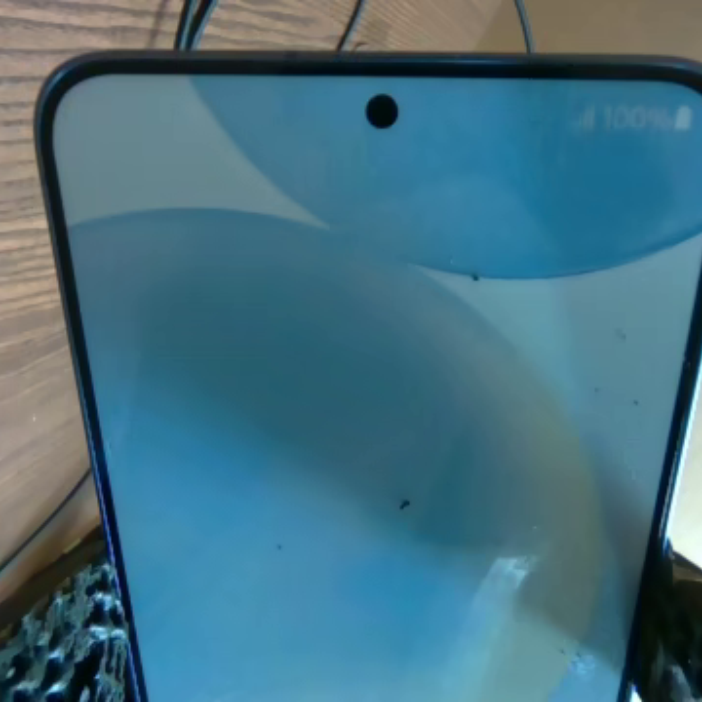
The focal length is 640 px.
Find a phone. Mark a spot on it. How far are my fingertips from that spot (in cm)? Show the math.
Where the fingertips would meet: pixel (387, 576), depth ≈ 9.5 cm
Phone: pixel (389, 244), depth ≈ 6.8 cm
Forward = object depth − fingertip depth = 6.8 − 9.5 = -2.7 cm
Right of the fingertips ≈ 0.0 cm
Down from the fingertips ≈ -4.5 cm
Distance = √(forward² + right² + down²) = √((-2.7)² + 0.0² + (-4.5)²) = 5.2 cm
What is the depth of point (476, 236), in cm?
6.8
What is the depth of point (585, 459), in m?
0.08
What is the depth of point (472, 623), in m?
0.09
